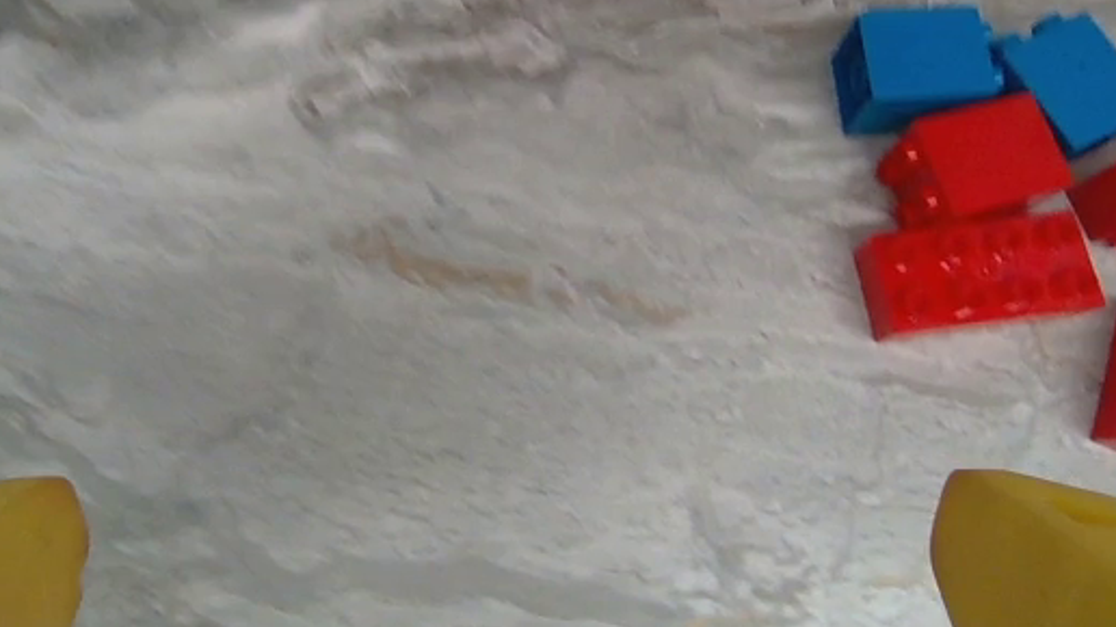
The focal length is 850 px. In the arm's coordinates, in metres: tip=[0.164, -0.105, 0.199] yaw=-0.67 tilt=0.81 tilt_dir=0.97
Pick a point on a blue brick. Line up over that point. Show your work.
Blue brick: at (907, 63)
Where the gripper would land: (550, 525)
Offset right in the picture ≈ 0.118 m
Offset up in the picture ≈ 0.137 m
Picture right, in the arm's axes = (cos(yaw), sin(yaw)) = (cos(-0.67), sin(-0.67)) = (0.784, -0.621)
Picture up, in the arm's axes = (-sin(yaw), cos(yaw)) = (0.621, 0.784)
Move = offset right · picture right + offset up · picture up = 0.118 · (0.784, -0.621) + 0.137 · (0.621, 0.784) = (0.178, 0.034) m
Goal = tip + move = (0.164, -0.105) + (0.178, 0.034) = (0.342, -0.071) m
Distance to move = √(0.178² + 0.034²) = 0.181 m
Lined up before the move (within 0.02 m)? 0.181 ≥ 0.02, so no
